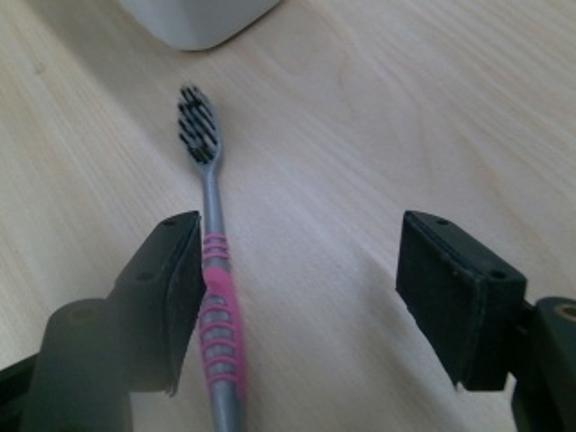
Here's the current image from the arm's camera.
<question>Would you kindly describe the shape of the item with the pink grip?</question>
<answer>It is long and slender, with a narrow neck and an oval head.</answer>
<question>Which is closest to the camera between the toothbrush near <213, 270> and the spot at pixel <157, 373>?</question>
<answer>It looks like the spot at pixel <157, 373> is nearer.</answer>
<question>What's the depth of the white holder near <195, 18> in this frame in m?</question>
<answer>It's about 0.146 metres away.</answer>
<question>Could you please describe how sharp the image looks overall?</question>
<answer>The image looks slightly soft and grainy, though the main objects are still clear.</answer>
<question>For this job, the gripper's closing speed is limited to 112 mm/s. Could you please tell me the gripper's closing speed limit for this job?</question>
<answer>112 mm/s</answer>
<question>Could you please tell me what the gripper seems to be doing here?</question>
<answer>It seems to be getting ready to pick up a toothbrush, with its jaws open.</answer>
